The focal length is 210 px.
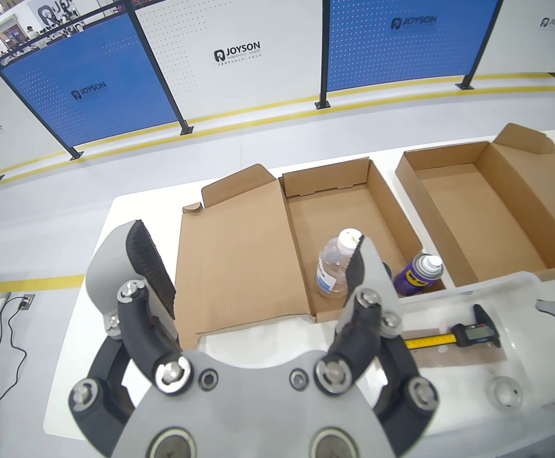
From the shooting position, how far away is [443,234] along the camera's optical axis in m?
0.413

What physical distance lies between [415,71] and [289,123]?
1334 mm

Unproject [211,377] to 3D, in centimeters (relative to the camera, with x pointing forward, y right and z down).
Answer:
(6.0, -1.9, 4.4)

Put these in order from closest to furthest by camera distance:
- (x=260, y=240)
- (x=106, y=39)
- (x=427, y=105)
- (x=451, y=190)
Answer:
(x=260, y=240)
(x=451, y=190)
(x=106, y=39)
(x=427, y=105)

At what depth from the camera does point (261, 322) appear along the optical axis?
1.309ft

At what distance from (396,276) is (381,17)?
2.301m

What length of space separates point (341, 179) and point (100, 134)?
2.919 meters

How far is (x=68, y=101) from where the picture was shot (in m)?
1.859

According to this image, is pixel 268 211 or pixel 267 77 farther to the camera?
pixel 267 77

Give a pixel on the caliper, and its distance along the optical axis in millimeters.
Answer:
(454, 336), 351 millimeters

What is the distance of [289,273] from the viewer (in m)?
0.381

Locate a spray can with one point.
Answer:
(416, 273)

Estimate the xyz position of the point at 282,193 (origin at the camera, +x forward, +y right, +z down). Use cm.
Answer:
(48.0, 1.0, -7.8)

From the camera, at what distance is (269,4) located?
60.31 inches

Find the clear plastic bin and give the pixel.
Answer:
(522, 287)

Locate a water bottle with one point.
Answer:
(334,268)

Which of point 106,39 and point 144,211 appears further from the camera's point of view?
point 106,39

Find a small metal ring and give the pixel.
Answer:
[506,390]

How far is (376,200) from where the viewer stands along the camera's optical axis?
1.672ft

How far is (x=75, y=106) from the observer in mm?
1916

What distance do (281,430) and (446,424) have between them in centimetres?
42.6

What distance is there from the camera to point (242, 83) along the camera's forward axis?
2.002 meters
